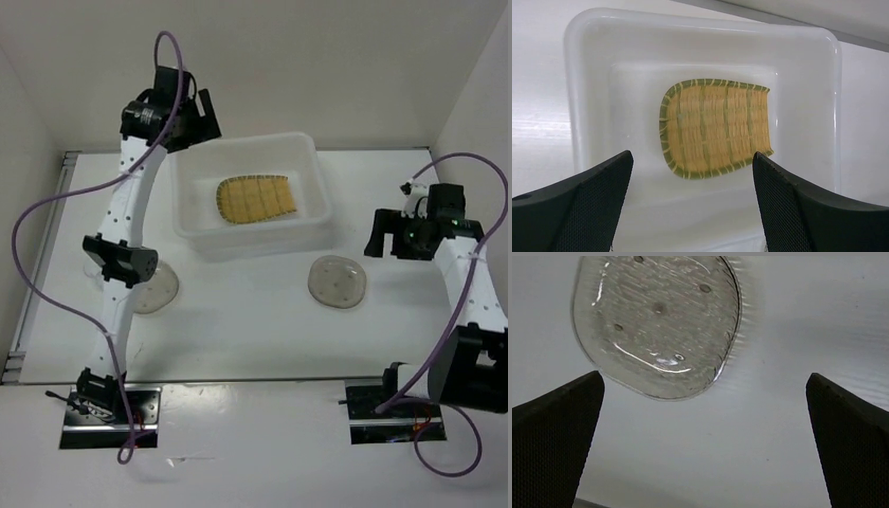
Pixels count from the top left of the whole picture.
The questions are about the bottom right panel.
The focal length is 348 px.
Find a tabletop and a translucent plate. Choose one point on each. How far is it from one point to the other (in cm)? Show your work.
Tabletop: pixel (869, 258), depth: about 24.1 cm
Translucent plate: pixel (658, 320), depth: about 29.9 cm
Offset across the image: about 16.3 cm
Depth offset = 29.9 - 24.1 = 5.8 cm
Total distance = sqrt(offset across the image^2 + depth offset^2) = sqrt(16.3^2 + 5.8^2) = 17.3 cm
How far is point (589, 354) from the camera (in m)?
0.328
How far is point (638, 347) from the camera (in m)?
0.311
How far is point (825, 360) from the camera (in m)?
0.269
